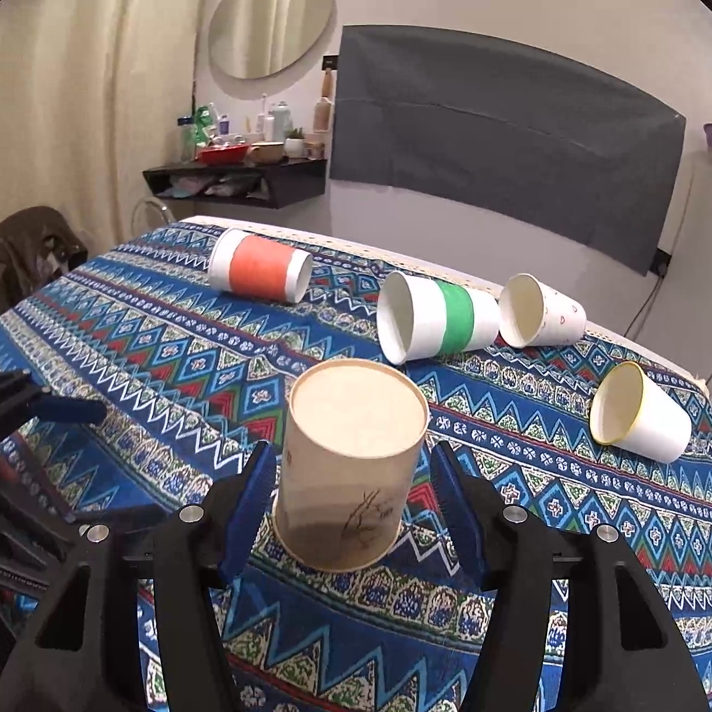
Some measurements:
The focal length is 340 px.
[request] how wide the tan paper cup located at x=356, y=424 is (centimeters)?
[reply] My estimate is 4.9 centimeters.
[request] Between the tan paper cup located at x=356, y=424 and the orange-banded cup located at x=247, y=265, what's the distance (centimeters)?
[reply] Approximately 24.5 centimeters.
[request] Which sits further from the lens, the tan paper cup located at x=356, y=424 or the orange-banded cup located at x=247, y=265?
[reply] The orange-banded cup, it's more distant.
